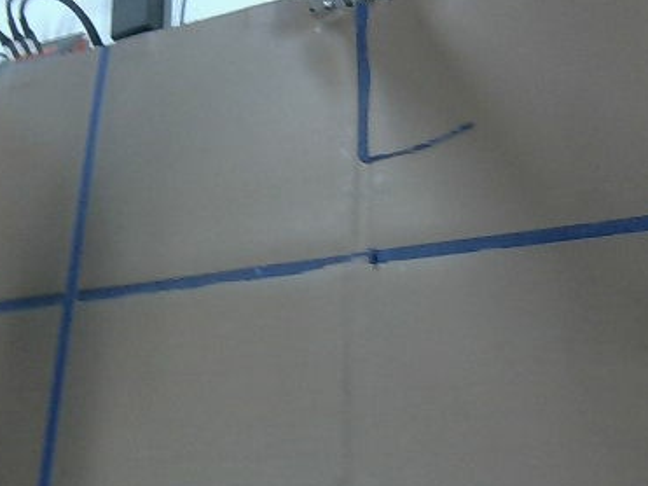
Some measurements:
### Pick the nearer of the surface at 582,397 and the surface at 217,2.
surface at 582,397

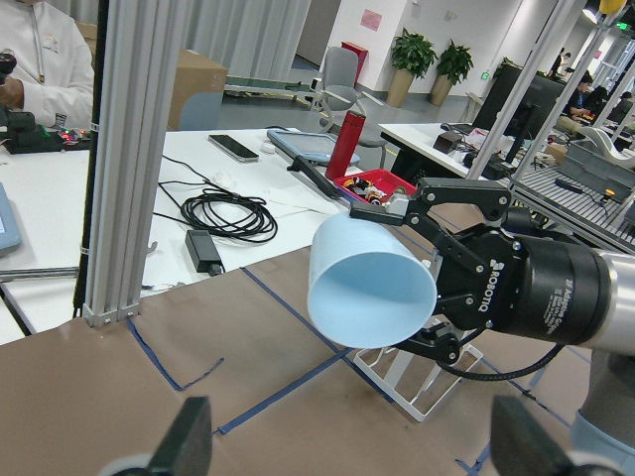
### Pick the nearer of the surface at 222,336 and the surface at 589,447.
surface at 589,447

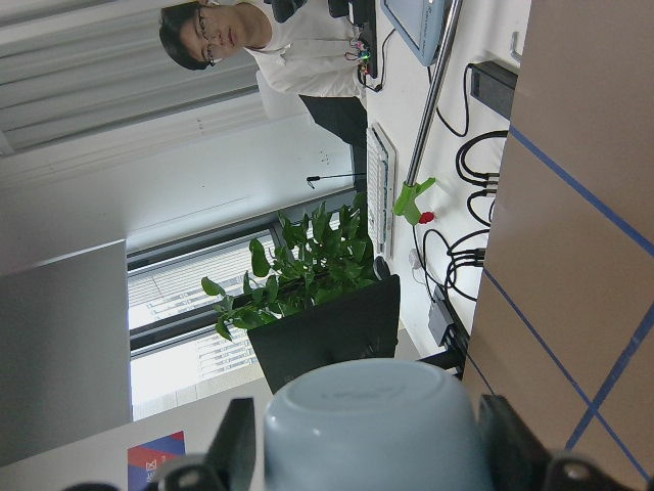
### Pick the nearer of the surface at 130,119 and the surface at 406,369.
surface at 406,369

